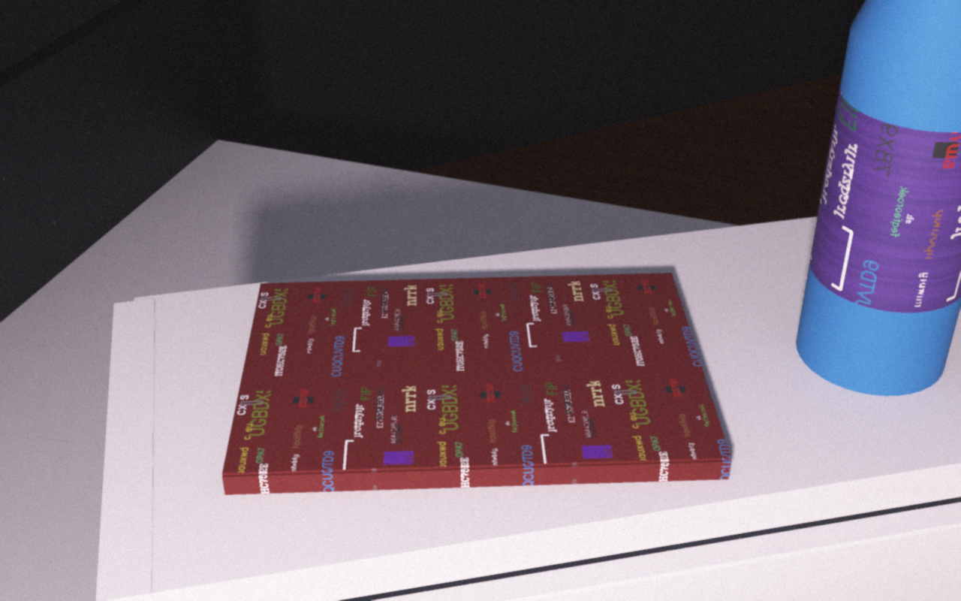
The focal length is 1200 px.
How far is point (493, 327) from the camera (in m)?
0.501
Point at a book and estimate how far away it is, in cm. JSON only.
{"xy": [471, 386], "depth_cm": 46.8}
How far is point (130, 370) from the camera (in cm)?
49.2
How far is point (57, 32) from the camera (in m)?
2.160
